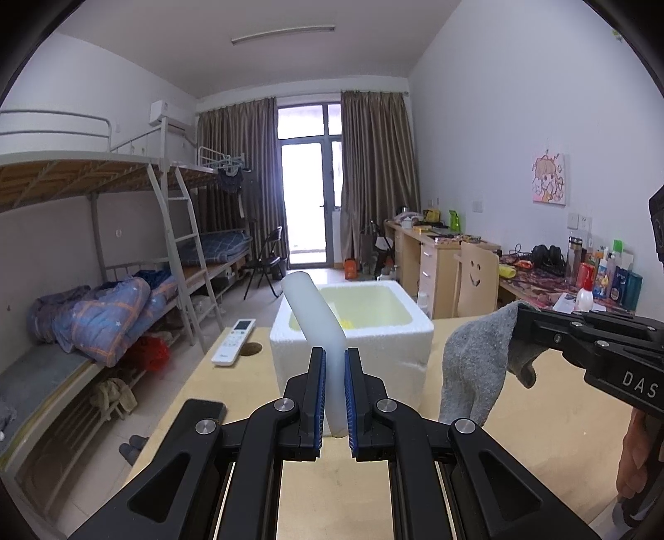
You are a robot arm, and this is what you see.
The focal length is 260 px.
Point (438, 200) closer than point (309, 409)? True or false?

false

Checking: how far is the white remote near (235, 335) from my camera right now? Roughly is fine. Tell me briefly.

It's 538 mm away.

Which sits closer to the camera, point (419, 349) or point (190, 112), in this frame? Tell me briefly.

Should be point (419, 349).

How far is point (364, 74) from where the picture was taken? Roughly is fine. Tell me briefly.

I'd estimate 2815 mm.

